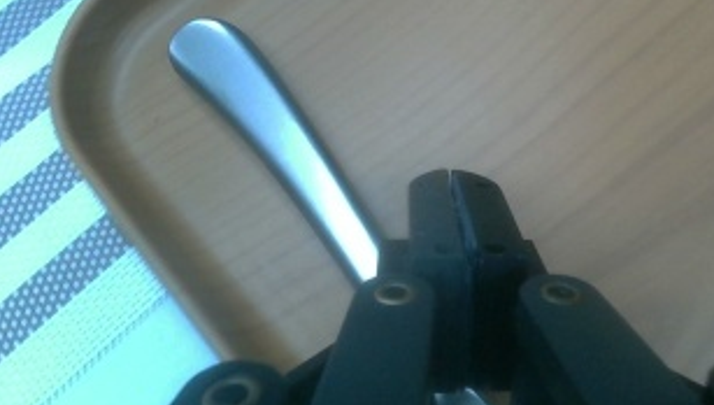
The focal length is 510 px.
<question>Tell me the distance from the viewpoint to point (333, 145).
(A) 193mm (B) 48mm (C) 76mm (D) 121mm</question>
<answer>D</answer>
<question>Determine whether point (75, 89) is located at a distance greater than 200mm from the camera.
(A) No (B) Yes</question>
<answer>A</answer>
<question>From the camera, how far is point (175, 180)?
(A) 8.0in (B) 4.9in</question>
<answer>B</answer>
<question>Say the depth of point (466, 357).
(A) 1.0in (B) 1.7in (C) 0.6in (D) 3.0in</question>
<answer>D</answer>
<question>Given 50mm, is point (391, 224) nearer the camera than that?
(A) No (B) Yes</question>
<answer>A</answer>
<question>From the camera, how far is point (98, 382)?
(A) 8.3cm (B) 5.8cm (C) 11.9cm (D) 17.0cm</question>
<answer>C</answer>
